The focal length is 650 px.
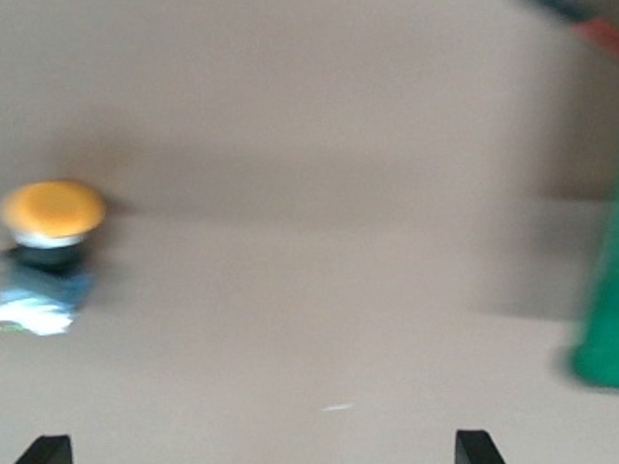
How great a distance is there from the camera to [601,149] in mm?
286

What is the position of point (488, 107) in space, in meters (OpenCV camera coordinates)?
(0.078, -0.055, 0.282)

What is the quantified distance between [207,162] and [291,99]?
5.3cm

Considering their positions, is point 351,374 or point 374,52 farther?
point 351,374

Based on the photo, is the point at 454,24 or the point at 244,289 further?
the point at 244,289

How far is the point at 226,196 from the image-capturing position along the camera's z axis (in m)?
0.320

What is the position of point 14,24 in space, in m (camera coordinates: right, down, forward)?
(-0.132, -0.093, 0.284)

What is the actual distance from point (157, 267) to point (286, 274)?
0.070 meters

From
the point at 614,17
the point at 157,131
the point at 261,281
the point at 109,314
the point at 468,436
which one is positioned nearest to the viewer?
the point at 468,436

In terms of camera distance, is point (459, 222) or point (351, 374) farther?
point (351, 374)

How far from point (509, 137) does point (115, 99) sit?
0.181 metres

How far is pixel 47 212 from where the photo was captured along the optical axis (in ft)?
1.012

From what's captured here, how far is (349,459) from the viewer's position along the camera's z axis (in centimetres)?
41.1

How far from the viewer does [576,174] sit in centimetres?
29.4

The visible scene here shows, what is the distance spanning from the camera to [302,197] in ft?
1.037

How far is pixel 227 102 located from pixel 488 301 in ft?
0.546

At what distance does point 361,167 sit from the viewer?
304 mm

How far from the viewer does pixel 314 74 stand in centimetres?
28.2

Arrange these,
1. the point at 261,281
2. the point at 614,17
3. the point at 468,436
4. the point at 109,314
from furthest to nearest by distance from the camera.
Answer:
the point at 109,314, the point at 261,281, the point at 614,17, the point at 468,436

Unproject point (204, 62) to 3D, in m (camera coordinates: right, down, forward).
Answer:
(-0.047, -0.075, 0.285)

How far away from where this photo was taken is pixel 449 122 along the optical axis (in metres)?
0.287

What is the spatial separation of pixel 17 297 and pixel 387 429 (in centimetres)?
22.3

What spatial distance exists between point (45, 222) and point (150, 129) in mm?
67
